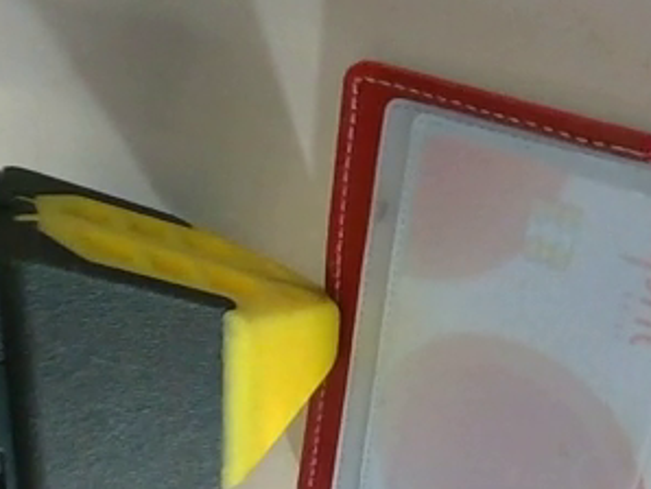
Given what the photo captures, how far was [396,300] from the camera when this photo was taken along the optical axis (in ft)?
0.533

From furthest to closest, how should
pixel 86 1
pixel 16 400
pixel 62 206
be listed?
pixel 86 1
pixel 62 206
pixel 16 400

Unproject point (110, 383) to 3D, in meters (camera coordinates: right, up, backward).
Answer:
(-0.034, -0.022, -0.139)

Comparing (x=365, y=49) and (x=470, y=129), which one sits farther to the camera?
(x=365, y=49)

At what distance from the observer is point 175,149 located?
0.660ft

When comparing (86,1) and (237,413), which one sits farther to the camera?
(86,1)

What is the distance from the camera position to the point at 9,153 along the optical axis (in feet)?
0.798

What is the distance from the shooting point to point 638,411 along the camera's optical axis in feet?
0.444

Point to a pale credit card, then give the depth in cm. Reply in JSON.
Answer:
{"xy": [536, 350], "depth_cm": 14.4}

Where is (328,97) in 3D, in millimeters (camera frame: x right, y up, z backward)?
(1, 29, -170)

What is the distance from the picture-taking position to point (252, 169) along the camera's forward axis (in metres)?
0.187

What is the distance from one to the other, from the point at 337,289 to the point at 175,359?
0.044 metres

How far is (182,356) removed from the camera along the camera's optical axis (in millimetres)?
142

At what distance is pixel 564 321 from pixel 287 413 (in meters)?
0.056

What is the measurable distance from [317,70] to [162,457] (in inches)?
3.11

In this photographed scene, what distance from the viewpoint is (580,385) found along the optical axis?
0.141 m

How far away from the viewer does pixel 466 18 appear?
14.8 centimetres
